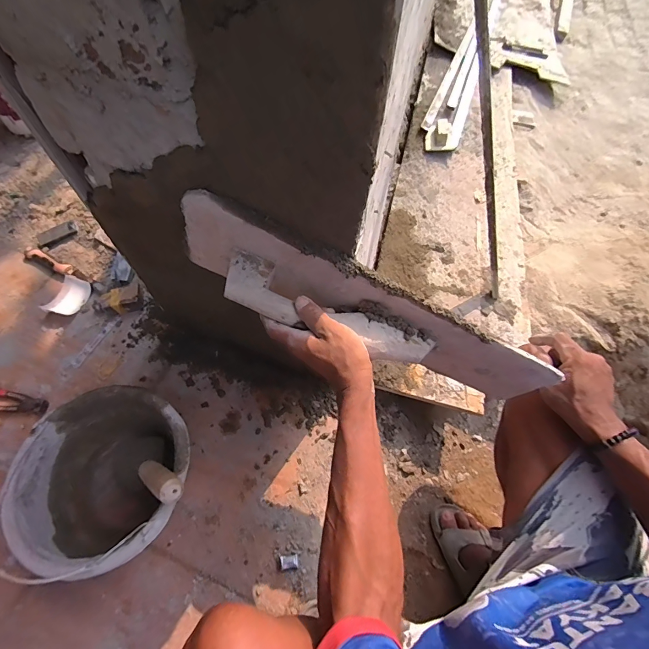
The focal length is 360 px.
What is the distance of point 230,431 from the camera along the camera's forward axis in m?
0.685

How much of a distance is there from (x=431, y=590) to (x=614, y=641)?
0.457 m

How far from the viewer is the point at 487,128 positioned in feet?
1.735

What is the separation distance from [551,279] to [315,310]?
775 mm

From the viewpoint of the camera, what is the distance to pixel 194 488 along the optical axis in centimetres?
63.5

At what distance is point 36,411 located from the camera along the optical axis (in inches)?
25.96

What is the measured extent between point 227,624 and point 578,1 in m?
2.811

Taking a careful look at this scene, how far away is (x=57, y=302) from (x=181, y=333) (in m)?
0.280

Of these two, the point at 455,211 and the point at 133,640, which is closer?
the point at 133,640

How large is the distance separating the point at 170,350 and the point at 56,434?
0.827 feet

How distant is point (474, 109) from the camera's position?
4.064 feet

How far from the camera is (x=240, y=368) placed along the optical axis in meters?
0.727

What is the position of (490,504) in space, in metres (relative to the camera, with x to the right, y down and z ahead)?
(0.317, 0.348, 0.728)

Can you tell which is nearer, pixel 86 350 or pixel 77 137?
pixel 77 137

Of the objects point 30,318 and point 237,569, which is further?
point 30,318

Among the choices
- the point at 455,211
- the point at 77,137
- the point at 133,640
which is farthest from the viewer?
the point at 455,211

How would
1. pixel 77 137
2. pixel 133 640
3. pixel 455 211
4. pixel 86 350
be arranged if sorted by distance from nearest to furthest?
1. pixel 77 137
2. pixel 133 640
3. pixel 86 350
4. pixel 455 211

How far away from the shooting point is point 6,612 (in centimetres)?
53.2

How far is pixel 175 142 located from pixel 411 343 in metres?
0.325

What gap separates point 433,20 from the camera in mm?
1369

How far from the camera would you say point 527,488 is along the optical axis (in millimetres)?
511

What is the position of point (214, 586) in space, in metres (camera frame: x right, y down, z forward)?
(-0.178, 0.416, 0.570)

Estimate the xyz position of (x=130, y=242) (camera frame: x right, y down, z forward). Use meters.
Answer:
(-0.307, -0.129, 0.545)
